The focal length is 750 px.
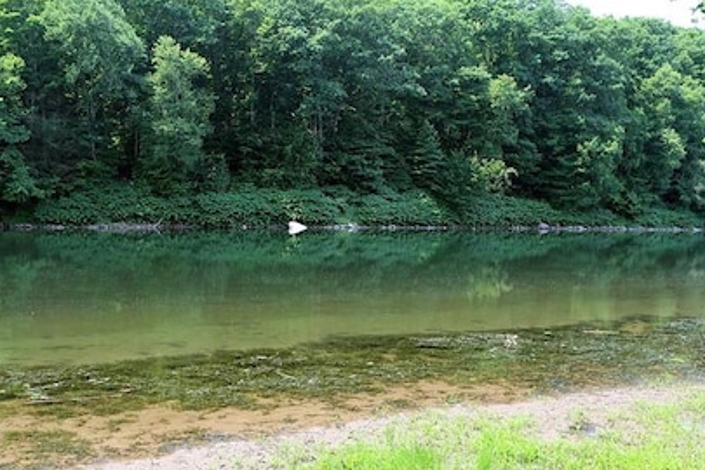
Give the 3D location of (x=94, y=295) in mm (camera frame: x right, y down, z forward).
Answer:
(-5673, 1321, 16201)

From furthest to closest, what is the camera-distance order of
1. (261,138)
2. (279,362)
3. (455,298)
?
(261,138), (455,298), (279,362)

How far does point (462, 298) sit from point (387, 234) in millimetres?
25064

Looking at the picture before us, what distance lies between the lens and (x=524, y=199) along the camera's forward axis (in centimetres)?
5341

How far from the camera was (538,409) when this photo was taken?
770 centimetres

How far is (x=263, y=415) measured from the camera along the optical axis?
7.77 m

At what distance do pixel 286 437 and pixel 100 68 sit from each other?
128ft

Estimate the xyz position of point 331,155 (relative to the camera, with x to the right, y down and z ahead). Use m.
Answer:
(-1.40, -5.13, 49.38)

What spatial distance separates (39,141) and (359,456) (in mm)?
41026

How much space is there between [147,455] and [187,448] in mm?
368

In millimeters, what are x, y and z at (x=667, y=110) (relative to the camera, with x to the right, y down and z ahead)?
(23698, -9289, 58362)

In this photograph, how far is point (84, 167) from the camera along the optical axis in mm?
42382

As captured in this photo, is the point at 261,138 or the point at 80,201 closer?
the point at 80,201

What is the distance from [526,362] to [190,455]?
5.89m

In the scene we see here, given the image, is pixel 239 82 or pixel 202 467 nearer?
pixel 202 467

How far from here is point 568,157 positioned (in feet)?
179

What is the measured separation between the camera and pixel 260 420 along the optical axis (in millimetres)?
7575

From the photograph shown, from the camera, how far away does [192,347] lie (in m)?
11.2

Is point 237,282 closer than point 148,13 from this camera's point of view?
Yes

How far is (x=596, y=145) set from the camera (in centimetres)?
5307

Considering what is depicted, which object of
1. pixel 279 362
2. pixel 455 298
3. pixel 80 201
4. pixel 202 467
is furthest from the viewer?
pixel 80 201

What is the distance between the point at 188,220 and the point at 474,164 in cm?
1966

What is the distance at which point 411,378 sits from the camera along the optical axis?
31.4 feet
